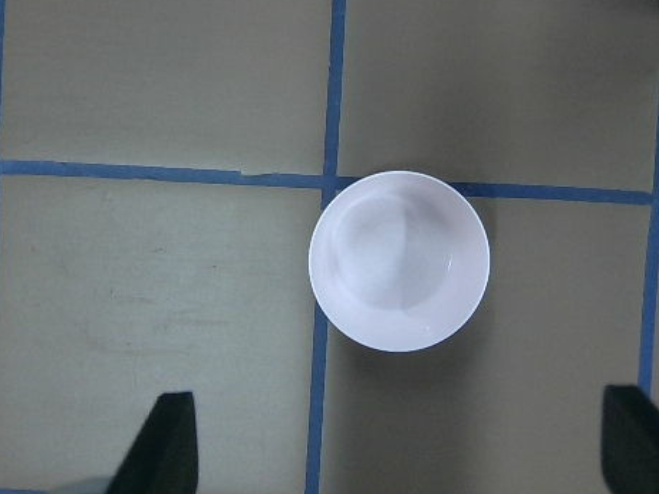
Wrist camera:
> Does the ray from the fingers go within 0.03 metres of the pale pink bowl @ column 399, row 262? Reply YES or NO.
NO
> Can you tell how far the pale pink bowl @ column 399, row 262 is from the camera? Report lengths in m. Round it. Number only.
0.48
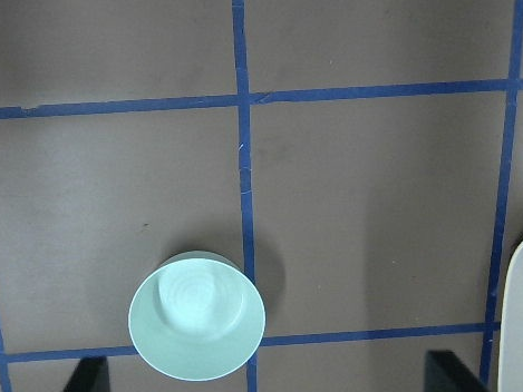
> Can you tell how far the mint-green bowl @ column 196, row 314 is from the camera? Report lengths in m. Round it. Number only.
0.50
